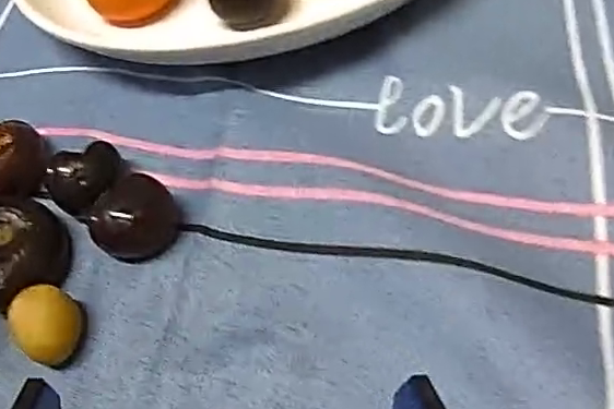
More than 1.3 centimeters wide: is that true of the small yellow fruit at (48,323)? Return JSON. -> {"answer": true}
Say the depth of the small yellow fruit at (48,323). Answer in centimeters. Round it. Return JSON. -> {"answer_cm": 22}
